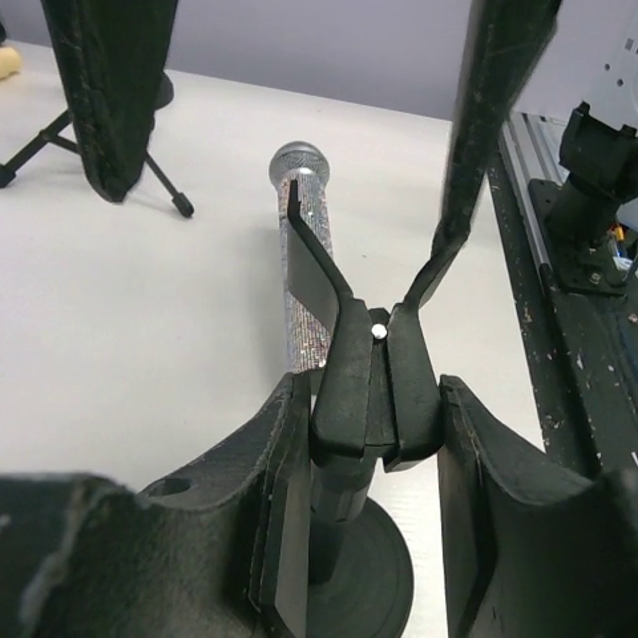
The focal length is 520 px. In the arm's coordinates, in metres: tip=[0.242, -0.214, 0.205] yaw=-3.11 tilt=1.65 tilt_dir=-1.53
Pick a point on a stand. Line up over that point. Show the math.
Stand: pixel (362, 552)
Spot straight below the gripper: (377, 385)
Offset right in the image ~ 0.015 m, after correcting for the viewing angle (in raw pixels, the point is left of the landing spot)
Offset up in the image ~ 0.023 m, after correcting for the viewing angle (in raw pixels, the point is below the landing spot)
Image right, in the arm's axes = (cos(yaw), sin(yaw)) = (cos(-3.11), sin(-3.11)) = (-1.000, -0.032)
Image up, in the arm's axes = (-sin(yaw), cos(yaw)) = (0.032, -1.000)
Move = offset right * image right + offset up * image up = 0.015 * (-1.000, -0.032) + 0.023 * (0.032, -1.000) = (-0.014, -0.023) m
Goal = tip + move = (0.242, -0.214) + (-0.014, -0.023) = (0.228, -0.237) m
Length of the move = sqrt((-0.014)**2 + (-0.023)**2) = 0.027 m
Lined up before moving (within 0.02 m)? 0.027 >= 0.02, so no
